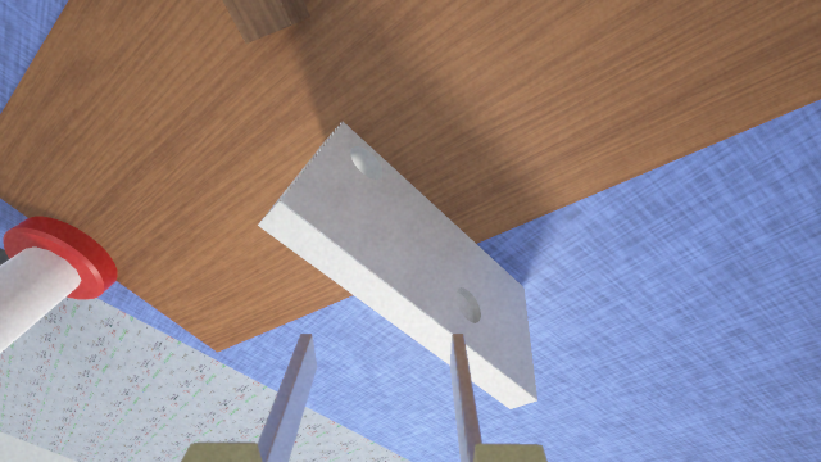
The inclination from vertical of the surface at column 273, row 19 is 90 degrees.
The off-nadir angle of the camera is 38 degrees.
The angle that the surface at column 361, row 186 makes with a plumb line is 0 degrees.
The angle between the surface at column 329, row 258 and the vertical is 90 degrees.
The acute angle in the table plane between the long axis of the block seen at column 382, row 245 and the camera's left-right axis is 44 degrees.
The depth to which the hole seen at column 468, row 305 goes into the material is 0.6 cm.
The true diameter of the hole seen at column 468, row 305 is 2.3 cm.
